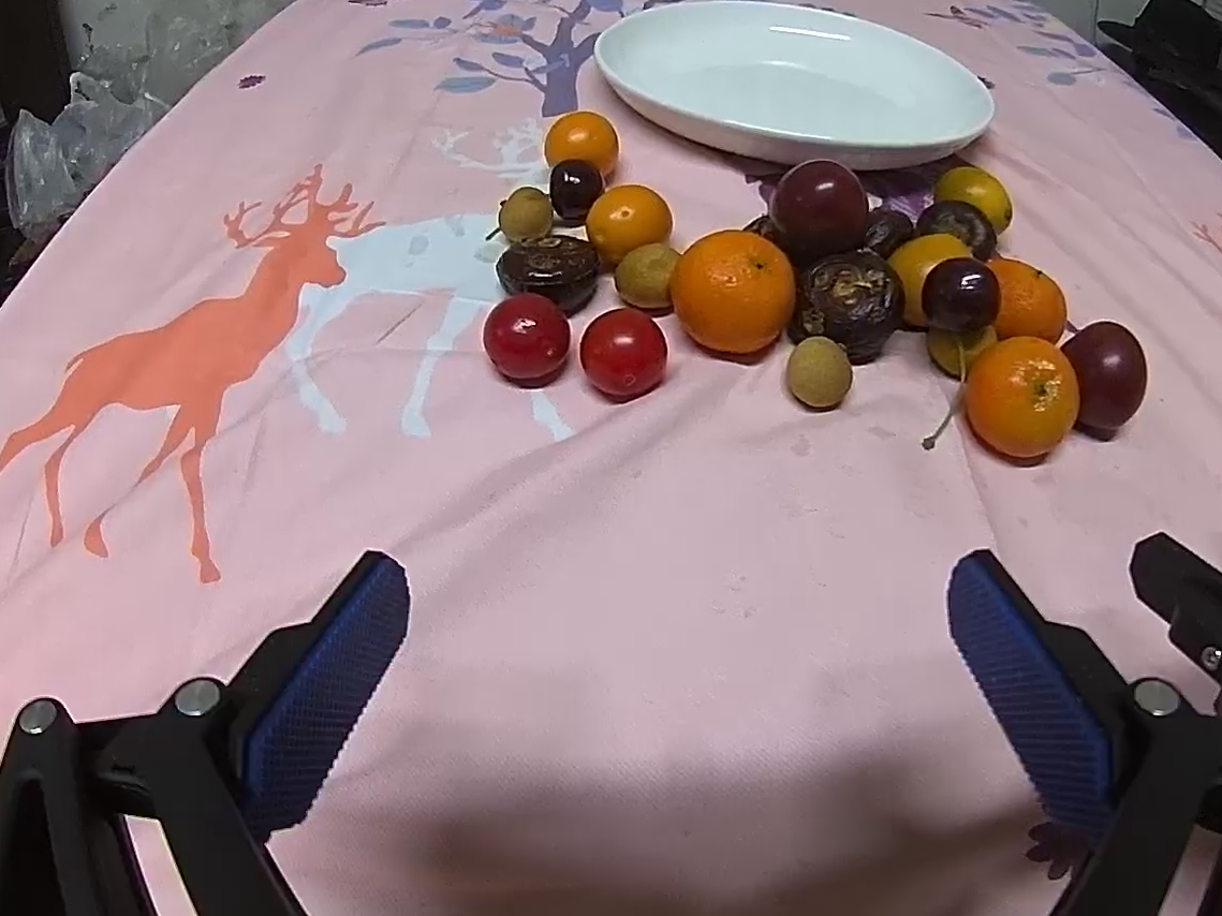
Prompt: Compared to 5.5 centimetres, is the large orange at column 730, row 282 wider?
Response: No.

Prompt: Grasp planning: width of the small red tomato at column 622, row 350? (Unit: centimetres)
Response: 2.9 centimetres.

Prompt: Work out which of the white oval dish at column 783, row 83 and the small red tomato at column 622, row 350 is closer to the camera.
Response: The small red tomato.

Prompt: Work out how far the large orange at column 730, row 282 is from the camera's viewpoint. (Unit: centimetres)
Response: 22.6 centimetres.

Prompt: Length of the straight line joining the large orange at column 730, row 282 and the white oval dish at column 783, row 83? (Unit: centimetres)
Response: 26.1 centimetres.

